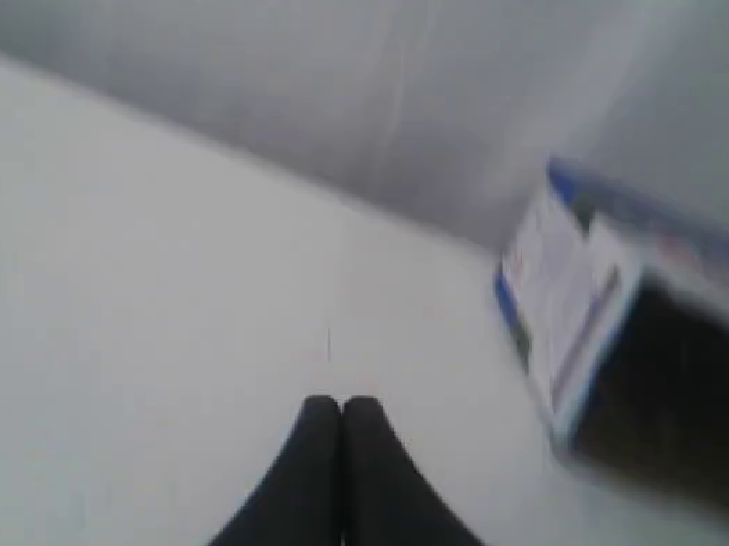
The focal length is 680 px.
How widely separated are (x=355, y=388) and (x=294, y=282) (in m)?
0.12

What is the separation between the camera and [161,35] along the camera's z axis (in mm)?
708

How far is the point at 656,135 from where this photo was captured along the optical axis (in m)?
0.76

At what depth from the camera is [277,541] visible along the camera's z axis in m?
0.07

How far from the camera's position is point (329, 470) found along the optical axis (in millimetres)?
90

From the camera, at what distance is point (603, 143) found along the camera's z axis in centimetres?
76.2

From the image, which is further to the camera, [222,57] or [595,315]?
[222,57]

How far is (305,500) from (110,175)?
1.723ft

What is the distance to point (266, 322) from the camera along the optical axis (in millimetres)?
471

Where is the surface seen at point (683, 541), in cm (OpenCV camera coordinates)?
(20.2, 17.0, 44.9)

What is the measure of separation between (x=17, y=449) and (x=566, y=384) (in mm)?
369

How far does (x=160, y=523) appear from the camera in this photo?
1.004ft

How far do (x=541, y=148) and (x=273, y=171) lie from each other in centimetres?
29.7

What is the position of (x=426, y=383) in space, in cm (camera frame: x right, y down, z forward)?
(4.3, 7.8, 48.5)

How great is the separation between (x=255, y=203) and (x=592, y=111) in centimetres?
37.8

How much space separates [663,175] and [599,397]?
34.9 cm

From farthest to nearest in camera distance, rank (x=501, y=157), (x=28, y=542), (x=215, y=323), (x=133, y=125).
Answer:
(x=501, y=157)
(x=133, y=125)
(x=215, y=323)
(x=28, y=542)

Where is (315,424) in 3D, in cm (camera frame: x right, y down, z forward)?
(-0.7, 2.3, 10.3)

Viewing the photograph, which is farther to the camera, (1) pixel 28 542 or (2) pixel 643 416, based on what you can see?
(2) pixel 643 416

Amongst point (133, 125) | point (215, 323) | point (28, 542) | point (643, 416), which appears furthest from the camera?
point (133, 125)

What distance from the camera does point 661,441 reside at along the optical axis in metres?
0.54

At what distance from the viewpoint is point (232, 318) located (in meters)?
0.46

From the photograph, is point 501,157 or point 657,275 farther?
point 501,157
